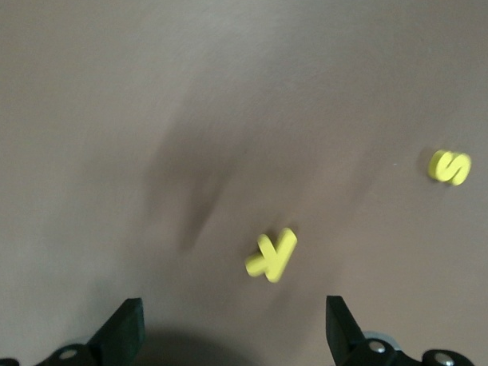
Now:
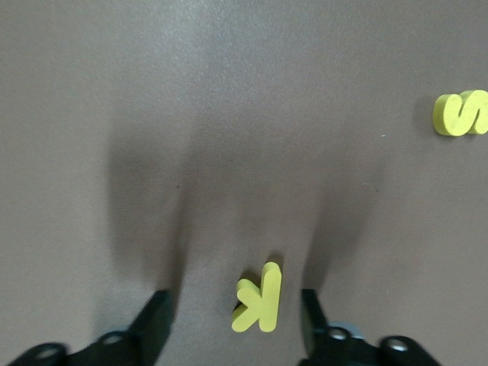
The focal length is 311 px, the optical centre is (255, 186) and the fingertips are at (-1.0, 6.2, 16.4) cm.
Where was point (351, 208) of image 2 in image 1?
[357, 208]
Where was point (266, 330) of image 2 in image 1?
[270, 279]
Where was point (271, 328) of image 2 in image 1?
[276, 279]
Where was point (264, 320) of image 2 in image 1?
[272, 271]
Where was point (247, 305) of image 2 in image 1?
[263, 255]
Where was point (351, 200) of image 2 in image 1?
[359, 202]
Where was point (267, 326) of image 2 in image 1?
[272, 276]
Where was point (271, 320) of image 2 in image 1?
[277, 272]
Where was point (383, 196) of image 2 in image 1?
[382, 206]
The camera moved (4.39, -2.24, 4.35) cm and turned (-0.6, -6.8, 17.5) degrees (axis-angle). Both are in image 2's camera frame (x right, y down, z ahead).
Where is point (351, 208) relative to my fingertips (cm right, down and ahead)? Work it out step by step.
Same point in image 1: (357, 208)
Lens distortion: small
With the camera's turn undone = (357, 208) rotated by (0.6, 6.8, -17.5) degrees = (401, 167)
Parallax in x = 401 - 351 = 50 px
Pixels from centre = 401 - 255 = 146 px
Depth = (focal length × move right - pixels from centre × move ahead) / parallax = (311 × 4.39 - 146 × 4.35) / 50 = (1365.29 - 635.1) / 50 = 730.19 / 50 = 14.6 cm
Right of the camera = (x - centre x) × depth / focal length = (351 - 255) × 14.6 / 311 = 4.5 cm
Down from the camera = (y - centre y) × depth / focal length = (208 - 186) × 14.6 / 311 = 1.0 cm
From the fingertips = (right, down, depth) - fingertips = (4.5, 1.0, 14.6) - (-1.0, 6.2, 16.4) = (5.5, -5.2, -1.8) cm
If I closed now, would that point be between the fingertips? no
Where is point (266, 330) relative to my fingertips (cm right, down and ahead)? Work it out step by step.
Same point in image 1: (270, 279)
Lens distortion: small
With the camera's turn undone = (270, 279) rotated by (0.6, 6.8, -17.5) degrees = (334, 263)
Parallax in x = 334 - 266 = 68 px
Pixels from centre = 334 - 255 = 79 px
Depth = (focal length × move right - pixels from centre × move ahead) / parallax = (311 × 4.39 - 79 × 4.35) / 68 = (1365.29 - 343.65) / 68 = 1021.64 / 68 = 15.0 cm
Right of the camera = (x - centre x) × depth / focal length = (266 - 255) × 15.0 / 311 = 0.5 cm
Down from the camera = (y - centre y) × depth / focal length = (330 - 186) × 15.0 / 311 = 6.9 cm
From the fingertips = (right, down, depth) - fingertips = (0.5, 6.9, 15.0) - (-1.0, 6.2, 16.4) = (1.5, 0.7, -1.4) cm
If I closed now, would that point be between the fingertips? yes
